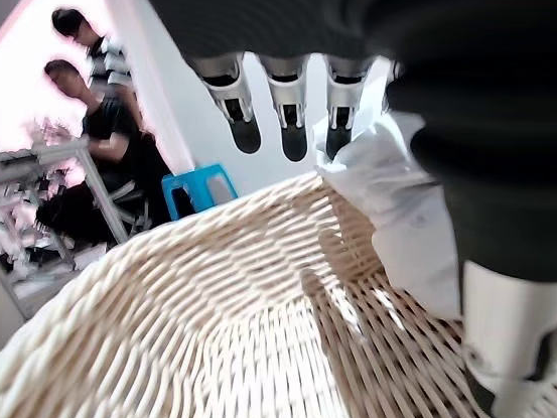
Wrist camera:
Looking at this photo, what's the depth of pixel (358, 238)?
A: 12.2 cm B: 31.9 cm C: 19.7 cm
C
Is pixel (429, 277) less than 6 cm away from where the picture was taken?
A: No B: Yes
A
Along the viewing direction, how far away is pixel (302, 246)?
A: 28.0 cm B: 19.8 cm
B
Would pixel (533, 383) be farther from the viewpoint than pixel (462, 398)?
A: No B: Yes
A
